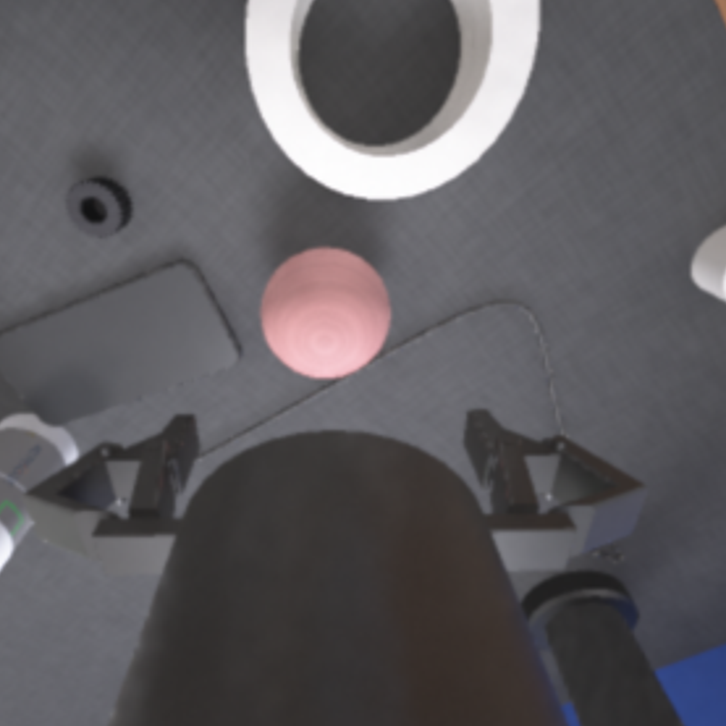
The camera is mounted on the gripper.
Input: Tell me the gap between the fingertips and the ball @ 326,313. No need to be exact. Say it as you would aloud.
Output: six centimetres
Input: Which side would I find the gear @ 90,213 on relative to my fingers, left or right?
Output: left
Input: Camera view: the phone @ 116,344 left or right of the gripper?
Output: left
Input: How much should the hand move up or down, in its own frame, to line up with the gear @ 90,213? No need to be exact. Say it as you would aloud.
Output: up by five centimetres
Input: Estimate depth: the phone @ 116,344. No need to be exact. Say it as you would aloud.
Output: twenty-eight centimetres
